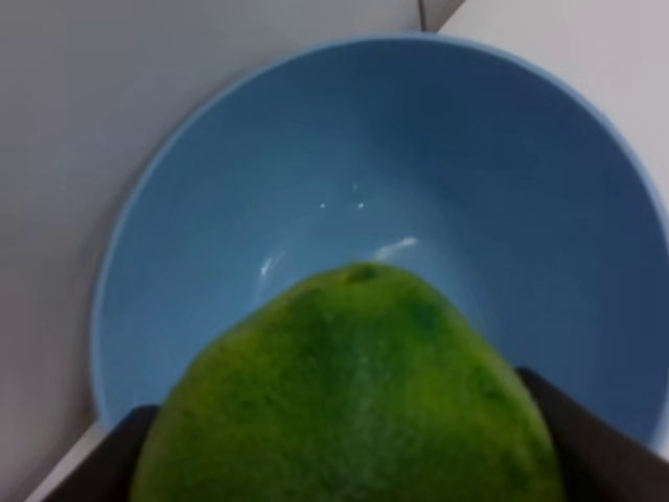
camera-to-point at (315, 29) distance - 29 cm
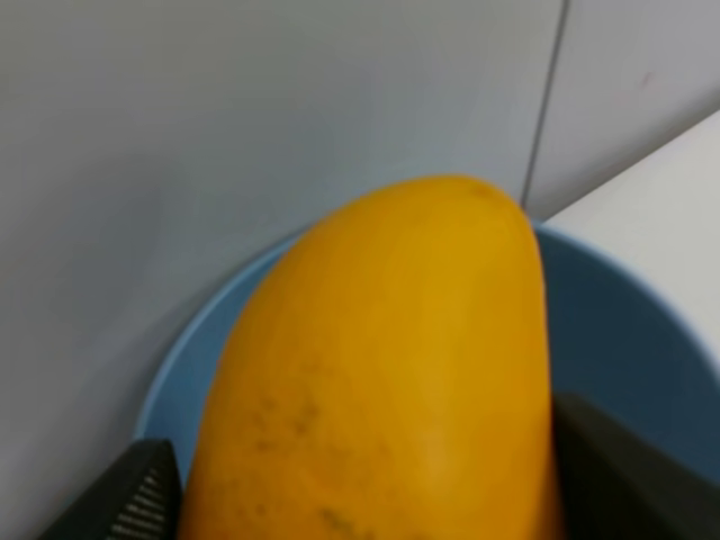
camera-to-point at (101, 456) distance - 31 cm
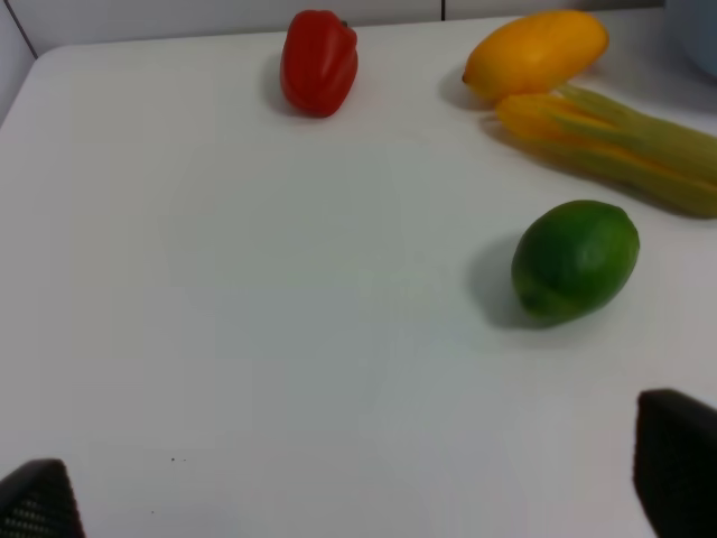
camera-to-mango located at (537, 53) distance - 52 cm
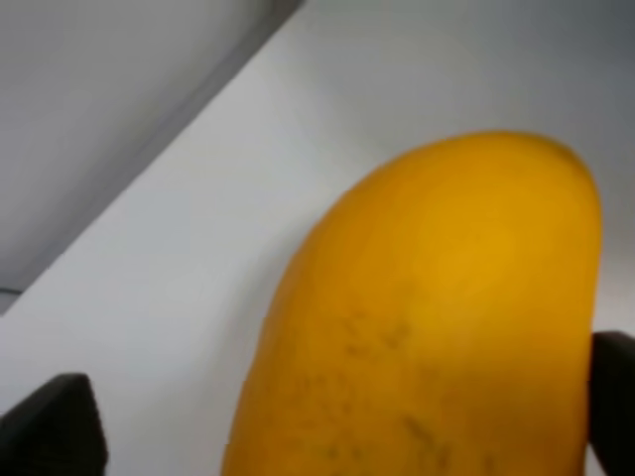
camera-to-point at (231, 209) distance - 16 cm
